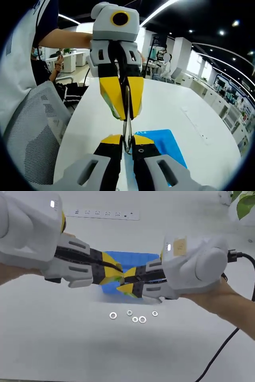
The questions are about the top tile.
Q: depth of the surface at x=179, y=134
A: 279 millimetres
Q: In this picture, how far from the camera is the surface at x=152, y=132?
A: 220 millimetres
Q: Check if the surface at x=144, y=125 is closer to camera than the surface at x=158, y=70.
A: yes
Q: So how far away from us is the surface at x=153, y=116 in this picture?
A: 356 millimetres
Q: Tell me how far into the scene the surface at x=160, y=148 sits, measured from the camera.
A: 223 millimetres
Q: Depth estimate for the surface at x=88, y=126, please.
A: 251 millimetres
